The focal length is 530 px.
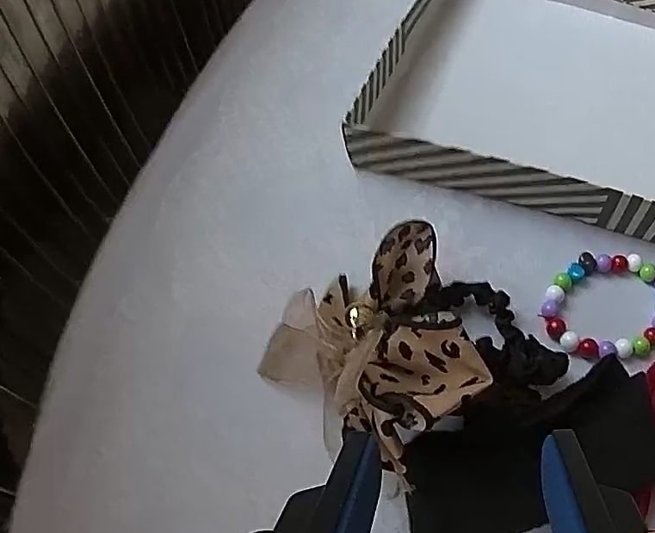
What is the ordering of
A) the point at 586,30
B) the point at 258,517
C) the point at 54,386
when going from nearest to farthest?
1. the point at 258,517
2. the point at 54,386
3. the point at 586,30

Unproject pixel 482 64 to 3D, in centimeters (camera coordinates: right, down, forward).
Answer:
(10.2, -14.4, 34.3)

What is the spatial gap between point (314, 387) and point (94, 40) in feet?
1.159

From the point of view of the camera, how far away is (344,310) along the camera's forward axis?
0.243 meters

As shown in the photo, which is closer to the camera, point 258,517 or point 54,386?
point 258,517

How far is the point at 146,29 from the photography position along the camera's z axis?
45.3 centimetres

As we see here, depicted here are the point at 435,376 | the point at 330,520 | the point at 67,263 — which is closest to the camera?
the point at 330,520

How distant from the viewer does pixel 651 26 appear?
1.124ft

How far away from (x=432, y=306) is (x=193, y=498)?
145 millimetres

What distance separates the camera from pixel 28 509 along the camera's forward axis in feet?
0.774

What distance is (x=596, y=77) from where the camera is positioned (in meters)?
0.324

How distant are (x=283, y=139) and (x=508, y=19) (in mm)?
201

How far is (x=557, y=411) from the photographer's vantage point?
0.577 ft

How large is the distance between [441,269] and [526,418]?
0.102m

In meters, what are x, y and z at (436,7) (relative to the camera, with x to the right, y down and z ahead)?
(0.073, -0.201, 0.369)

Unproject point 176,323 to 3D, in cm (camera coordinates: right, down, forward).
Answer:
(-8.2, 2.9, 27.7)

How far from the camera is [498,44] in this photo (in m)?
0.353

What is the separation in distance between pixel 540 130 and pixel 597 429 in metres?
0.203

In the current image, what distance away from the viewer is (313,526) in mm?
82

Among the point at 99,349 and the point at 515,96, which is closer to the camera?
the point at 99,349

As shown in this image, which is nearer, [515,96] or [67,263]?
[515,96]

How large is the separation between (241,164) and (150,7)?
252 mm

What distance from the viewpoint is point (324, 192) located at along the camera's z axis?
1.002 ft
